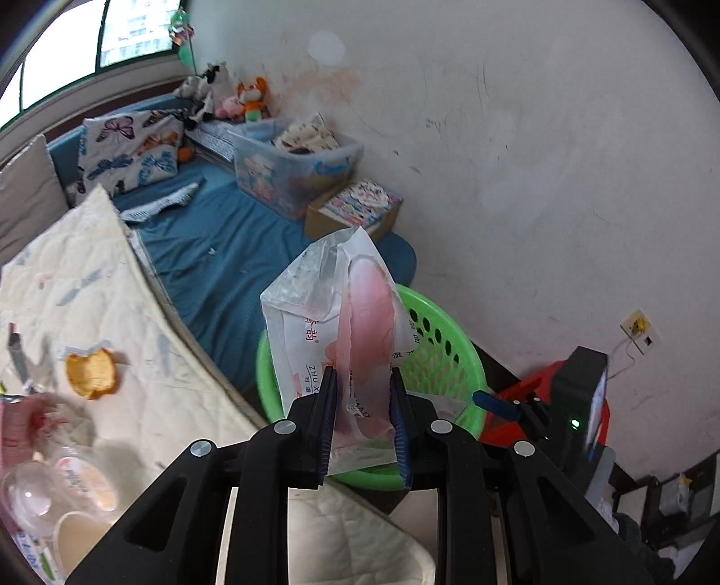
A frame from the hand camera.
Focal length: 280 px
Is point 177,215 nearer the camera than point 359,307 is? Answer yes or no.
No
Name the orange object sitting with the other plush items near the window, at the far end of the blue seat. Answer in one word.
Toy
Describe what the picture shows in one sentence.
A black gripper holds a crumpled white and pink plastic package above a green perforated basket, beside a table with a cream quilted cover and a blue-covered seat with toys and boxes along the wall.
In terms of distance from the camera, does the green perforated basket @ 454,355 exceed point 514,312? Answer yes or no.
No
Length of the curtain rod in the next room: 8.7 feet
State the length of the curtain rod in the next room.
8.7 feet
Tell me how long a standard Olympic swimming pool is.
A standard Olympic swimming pool is 50 metres long.
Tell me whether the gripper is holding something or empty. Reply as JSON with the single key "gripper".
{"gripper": "holding something"}
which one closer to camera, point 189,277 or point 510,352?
Point 189,277
